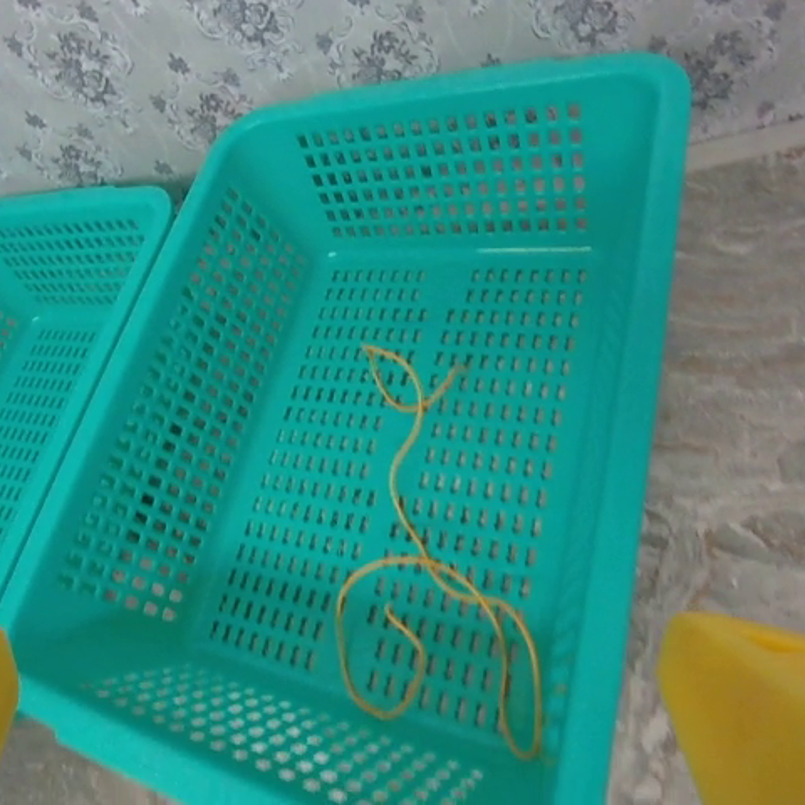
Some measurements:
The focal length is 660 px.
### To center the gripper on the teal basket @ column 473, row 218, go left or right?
Right.

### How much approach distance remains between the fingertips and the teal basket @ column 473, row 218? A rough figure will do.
About 34 centimeters.

